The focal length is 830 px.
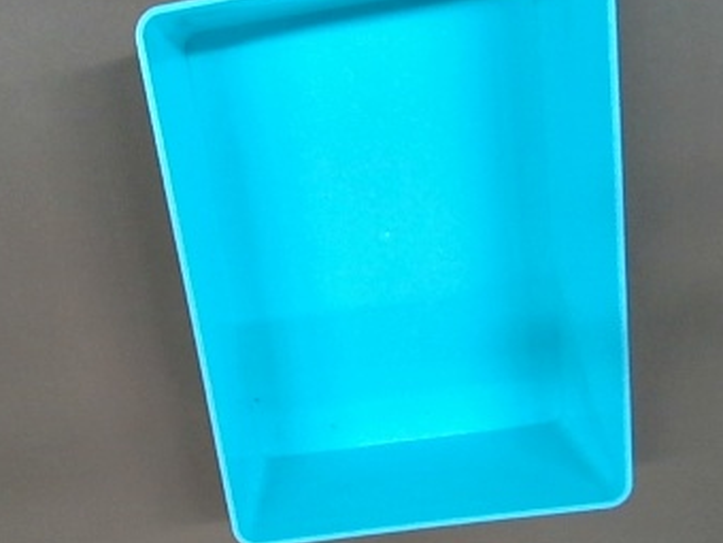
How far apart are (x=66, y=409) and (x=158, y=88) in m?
0.26

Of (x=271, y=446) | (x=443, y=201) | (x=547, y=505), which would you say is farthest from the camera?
(x=271, y=446)

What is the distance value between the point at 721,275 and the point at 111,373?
16.45 inches

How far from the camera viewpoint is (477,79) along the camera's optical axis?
53.3cm

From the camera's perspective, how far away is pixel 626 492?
0.49 metres

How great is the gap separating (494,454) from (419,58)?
263mm

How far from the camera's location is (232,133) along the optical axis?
530 millimetres

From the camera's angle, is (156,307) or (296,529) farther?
(156,307)

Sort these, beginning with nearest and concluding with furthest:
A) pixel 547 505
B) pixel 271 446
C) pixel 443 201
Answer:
1. pixel 547 505
2. pixel 443 201
3. pixel 271 446

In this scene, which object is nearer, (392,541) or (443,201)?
(443,201)

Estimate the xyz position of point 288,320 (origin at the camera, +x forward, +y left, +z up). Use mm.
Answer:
(565, 51, -34)

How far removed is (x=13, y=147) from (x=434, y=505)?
354 mm

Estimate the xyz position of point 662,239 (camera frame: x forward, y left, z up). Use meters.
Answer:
(0.566, -0.194, 0.020)

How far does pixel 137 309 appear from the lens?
55.4 cm

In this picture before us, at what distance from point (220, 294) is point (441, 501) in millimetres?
190

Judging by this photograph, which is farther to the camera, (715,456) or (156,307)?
(715,456)

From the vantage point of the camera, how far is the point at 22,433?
0.57m

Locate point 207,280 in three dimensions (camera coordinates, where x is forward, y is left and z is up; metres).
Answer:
(0.495, 0.094, -0.005)

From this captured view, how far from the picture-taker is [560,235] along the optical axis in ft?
1.78

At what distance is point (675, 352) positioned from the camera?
58.7cm

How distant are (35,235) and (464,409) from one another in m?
0.32

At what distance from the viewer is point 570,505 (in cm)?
49.6

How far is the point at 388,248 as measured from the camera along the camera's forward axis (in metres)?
0.56
